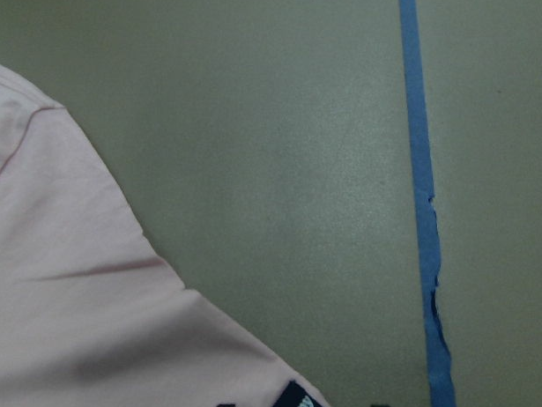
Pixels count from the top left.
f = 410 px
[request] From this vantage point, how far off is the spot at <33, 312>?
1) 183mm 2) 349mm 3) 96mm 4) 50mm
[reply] 1)
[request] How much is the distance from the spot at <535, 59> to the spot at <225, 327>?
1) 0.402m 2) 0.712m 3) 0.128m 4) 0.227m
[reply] 4)
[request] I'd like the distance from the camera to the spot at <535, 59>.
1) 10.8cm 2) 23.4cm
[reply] 2)
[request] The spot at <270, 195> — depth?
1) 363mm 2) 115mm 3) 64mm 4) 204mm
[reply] 4)
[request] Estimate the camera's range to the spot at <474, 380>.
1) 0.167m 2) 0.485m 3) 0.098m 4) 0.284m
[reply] 1)
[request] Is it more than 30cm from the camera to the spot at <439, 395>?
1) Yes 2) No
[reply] 2)
